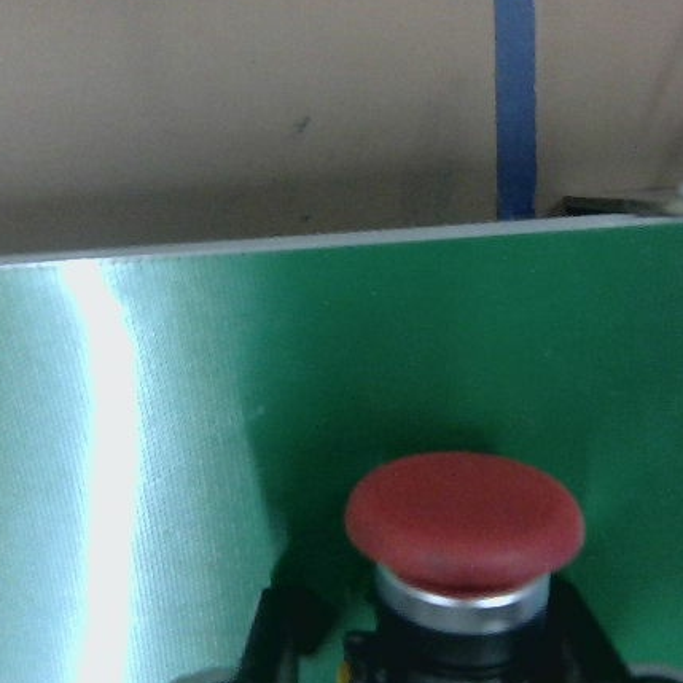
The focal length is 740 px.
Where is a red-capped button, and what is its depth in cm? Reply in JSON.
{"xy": [464, 524], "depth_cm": 11.7}
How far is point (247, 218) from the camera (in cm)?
20.3
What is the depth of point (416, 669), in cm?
11.7
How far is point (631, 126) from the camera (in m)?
0.19
